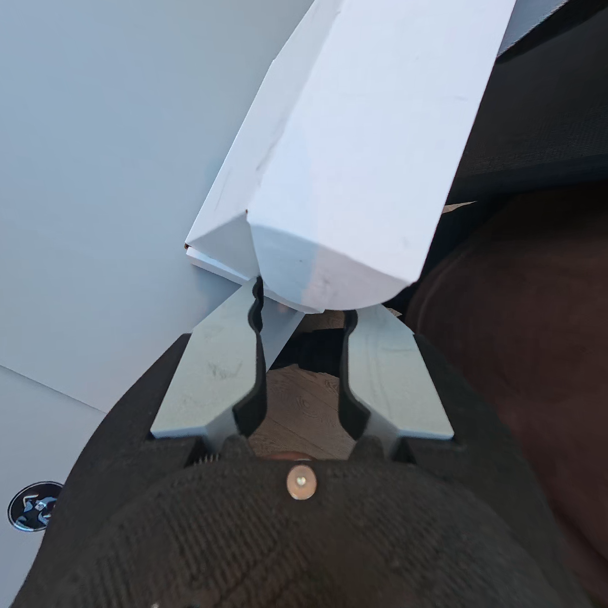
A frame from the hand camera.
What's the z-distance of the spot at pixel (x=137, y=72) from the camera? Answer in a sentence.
The camera is 19.4 centimeters from the spot at pixel (x=137, y=72).

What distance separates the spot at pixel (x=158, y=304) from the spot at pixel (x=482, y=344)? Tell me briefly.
Approximately 27.7 centimeters.

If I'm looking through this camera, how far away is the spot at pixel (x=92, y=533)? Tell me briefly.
Roughly 4.6 centimeters.

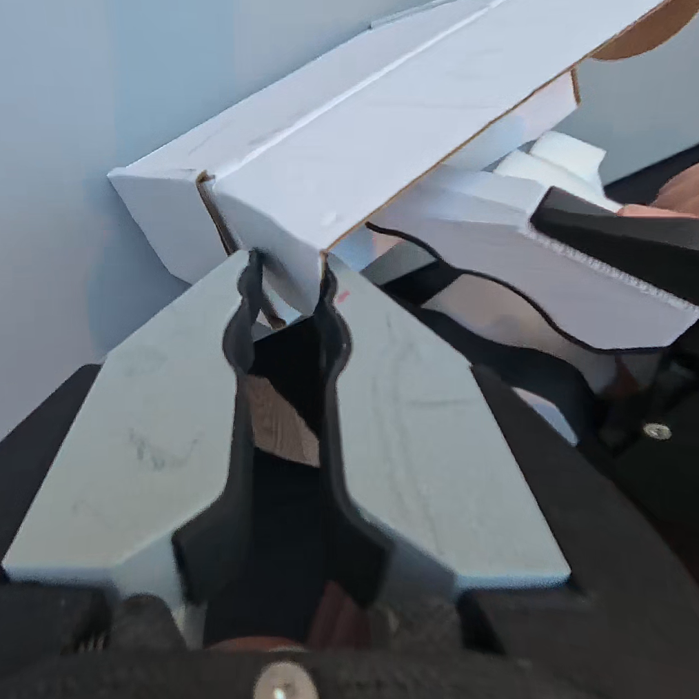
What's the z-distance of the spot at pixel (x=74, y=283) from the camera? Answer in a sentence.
The camera is 22.3 centimeters from the spot at pixel (x=74, y=283).

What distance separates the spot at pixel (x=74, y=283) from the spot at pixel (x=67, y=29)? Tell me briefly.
Approximately 10.0 centimeters.

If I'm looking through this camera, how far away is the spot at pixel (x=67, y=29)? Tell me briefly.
Roughly 19.4 centimeters.

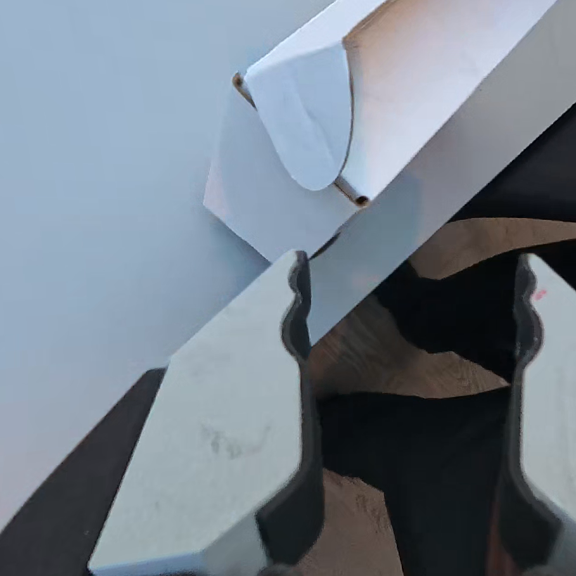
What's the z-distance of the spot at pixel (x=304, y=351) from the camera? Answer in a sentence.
The camera is 11.1 centimeters from the spot at pixel (x=304, y=351).

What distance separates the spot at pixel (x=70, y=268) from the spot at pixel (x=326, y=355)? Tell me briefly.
Approximately 83.5 centimeters.

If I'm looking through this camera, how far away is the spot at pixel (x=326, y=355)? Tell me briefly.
Roughly 106.4 centimeters.

